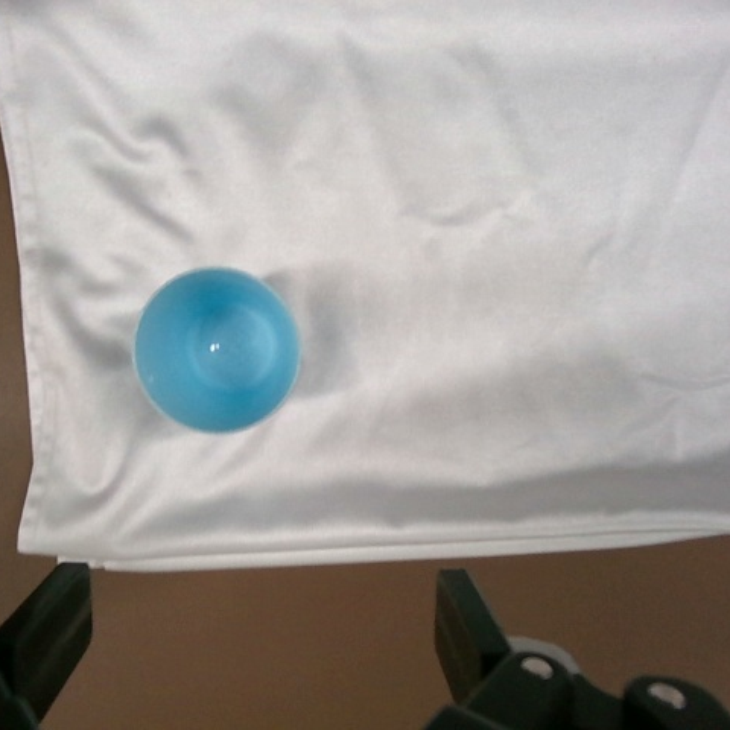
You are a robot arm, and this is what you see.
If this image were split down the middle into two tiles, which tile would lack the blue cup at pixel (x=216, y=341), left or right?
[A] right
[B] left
A
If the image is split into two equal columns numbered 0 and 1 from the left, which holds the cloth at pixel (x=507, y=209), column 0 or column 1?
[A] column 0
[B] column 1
B
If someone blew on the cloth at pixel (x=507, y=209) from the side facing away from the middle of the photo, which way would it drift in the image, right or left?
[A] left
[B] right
A
